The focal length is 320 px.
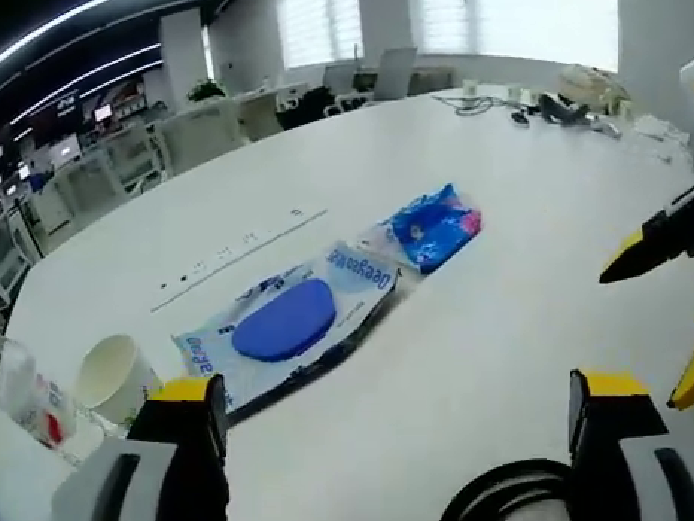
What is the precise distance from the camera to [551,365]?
8.08 inches

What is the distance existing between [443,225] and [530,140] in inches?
19.07

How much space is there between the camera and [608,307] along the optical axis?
0.753ft

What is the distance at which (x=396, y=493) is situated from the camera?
16.0 centimetres

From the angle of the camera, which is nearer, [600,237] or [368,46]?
[600,237]

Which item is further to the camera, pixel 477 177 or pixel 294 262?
pixel 477 177

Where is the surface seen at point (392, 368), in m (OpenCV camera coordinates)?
(0.035, 0.087, 0.242)

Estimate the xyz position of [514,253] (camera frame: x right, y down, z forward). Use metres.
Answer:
(0.190, -0.006, 0.324)

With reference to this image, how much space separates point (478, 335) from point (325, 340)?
0.131 m

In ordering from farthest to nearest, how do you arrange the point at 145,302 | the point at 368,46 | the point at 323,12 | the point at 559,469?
the point at 323,12 > the point at 368,46 > the point at 145,302 > the point at 559,469

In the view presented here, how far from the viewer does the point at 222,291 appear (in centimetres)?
35.8

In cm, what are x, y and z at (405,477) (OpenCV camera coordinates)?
(3.3, 14.3, 16.9)

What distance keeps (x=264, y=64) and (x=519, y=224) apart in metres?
5.098

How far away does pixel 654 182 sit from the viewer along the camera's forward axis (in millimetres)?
402

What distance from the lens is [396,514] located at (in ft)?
0.487

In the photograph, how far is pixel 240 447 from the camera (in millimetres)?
202

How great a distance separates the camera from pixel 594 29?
1.106 m

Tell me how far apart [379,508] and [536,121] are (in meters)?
1.019

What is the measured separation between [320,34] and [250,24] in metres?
1.910

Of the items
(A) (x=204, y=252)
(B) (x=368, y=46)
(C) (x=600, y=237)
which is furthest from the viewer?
(B) (x=368, y=46)

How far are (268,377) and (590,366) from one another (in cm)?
26.5

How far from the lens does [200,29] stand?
12.912 ft

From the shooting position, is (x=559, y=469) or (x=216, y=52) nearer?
(x=559, y=469)
